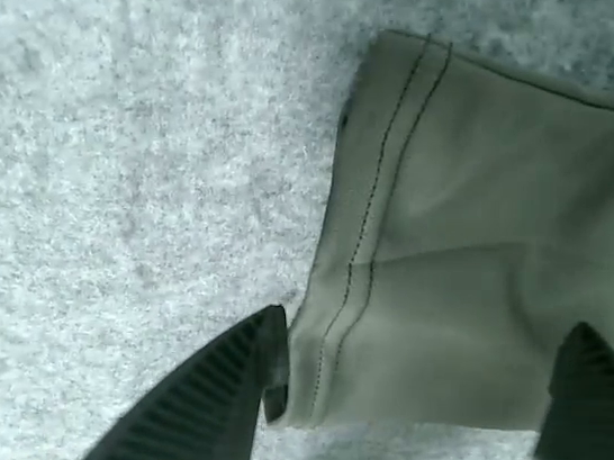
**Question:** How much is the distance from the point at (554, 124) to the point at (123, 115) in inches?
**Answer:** 4.8 inches.

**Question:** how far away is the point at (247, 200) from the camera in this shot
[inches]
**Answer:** 6.5 inches.

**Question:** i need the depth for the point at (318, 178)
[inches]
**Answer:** 6.3 inches.

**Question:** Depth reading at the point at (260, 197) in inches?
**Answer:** 6.5 inches.

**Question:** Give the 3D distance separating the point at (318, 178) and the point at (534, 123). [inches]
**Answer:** 2.5 inches.

